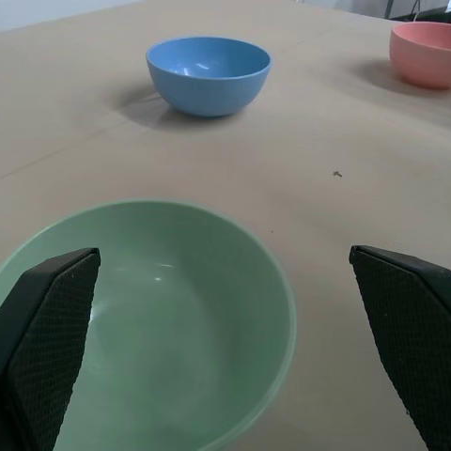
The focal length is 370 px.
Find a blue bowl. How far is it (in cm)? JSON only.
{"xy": [207, 68], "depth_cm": 44.0}
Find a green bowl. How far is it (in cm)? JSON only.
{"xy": [193, 331], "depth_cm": 20.4}
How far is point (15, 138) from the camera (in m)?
0.368
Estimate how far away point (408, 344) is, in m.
0.077
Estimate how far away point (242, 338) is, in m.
0.189
